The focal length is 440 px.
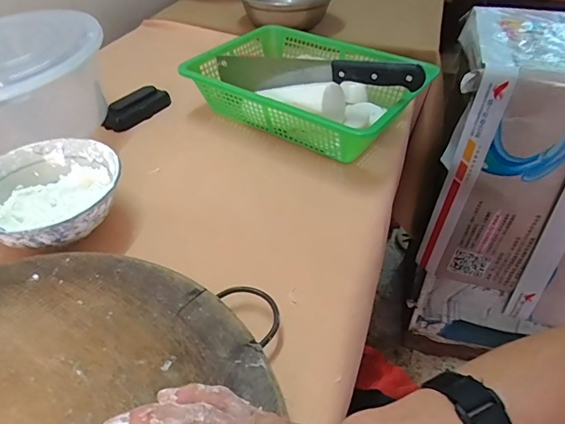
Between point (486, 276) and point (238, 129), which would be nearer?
point (238, 129)

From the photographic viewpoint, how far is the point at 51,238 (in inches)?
15.47

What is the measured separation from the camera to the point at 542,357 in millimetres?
285

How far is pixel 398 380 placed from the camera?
104.9 centimetres

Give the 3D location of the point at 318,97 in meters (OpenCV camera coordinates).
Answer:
(0.043, -0.139, 0.531)

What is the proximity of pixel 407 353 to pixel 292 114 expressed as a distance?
2.812ft

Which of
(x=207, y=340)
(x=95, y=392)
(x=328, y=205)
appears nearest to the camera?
(x=95, y=392)

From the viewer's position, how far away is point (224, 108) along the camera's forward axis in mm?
626

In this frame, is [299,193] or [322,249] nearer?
[322,249]

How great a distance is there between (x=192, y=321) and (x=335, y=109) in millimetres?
335

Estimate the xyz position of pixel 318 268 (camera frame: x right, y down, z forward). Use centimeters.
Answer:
(3.4, 5.4, 42.5)

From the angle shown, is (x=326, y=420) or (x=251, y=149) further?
(x=251, y=149)

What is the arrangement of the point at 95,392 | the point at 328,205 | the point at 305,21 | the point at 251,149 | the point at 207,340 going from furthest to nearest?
the point at 305,21 > the point at 251,149 > the point at 328,205 > the point at 207,340 > the point at 95,392

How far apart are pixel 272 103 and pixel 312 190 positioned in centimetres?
11.8

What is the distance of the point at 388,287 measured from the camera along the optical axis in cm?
129.8

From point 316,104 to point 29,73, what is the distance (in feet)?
1.167

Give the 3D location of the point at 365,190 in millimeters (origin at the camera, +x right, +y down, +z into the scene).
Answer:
(99, -25, 523)

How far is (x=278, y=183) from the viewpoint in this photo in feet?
1.747

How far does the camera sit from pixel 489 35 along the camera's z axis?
2.760 feet

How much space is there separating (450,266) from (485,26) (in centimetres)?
48.1

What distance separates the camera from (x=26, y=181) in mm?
472

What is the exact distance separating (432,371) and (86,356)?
0.995 meters

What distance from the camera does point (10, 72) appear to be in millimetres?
526
